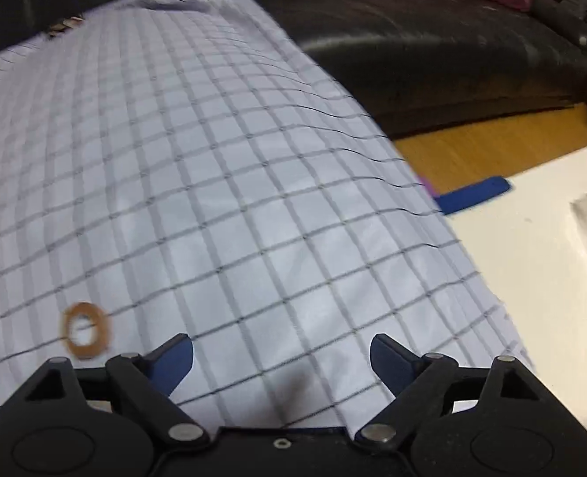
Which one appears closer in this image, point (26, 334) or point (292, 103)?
point (26, 334)

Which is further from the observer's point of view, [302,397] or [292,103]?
[292,103]

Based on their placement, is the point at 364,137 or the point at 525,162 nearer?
the point at 364,137

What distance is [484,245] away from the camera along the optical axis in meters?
0.363

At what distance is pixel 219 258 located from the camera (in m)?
0.241

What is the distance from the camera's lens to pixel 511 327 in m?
0.253

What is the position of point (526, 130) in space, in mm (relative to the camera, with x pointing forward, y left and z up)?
(998, -909, 438)

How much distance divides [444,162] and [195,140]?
2.493ft

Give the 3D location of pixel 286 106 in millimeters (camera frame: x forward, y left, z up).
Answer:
(339, 7, 144)

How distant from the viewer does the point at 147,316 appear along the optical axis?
22.0 centimetres

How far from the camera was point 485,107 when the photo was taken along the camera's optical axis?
34.53 inches

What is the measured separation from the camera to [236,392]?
0.656ft

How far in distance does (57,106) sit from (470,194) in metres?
0.566

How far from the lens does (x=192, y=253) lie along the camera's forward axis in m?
0.242

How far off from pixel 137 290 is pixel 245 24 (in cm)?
53.2

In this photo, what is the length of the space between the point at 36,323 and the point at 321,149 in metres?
0.304

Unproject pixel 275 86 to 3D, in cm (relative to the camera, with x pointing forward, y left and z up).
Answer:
(36.5, 2.1, 18.3)

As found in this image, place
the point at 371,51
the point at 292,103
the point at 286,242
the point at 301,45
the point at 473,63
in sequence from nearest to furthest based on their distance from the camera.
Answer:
the point at 286,242, the point at 292,103, the point at 301,45, the point at 371,51, the point at 473,63

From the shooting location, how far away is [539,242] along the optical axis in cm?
37.5

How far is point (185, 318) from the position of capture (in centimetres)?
22.0

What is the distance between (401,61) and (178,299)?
0.634m

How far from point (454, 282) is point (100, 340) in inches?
11.21

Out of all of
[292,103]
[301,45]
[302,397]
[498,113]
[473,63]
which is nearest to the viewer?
[302,397]
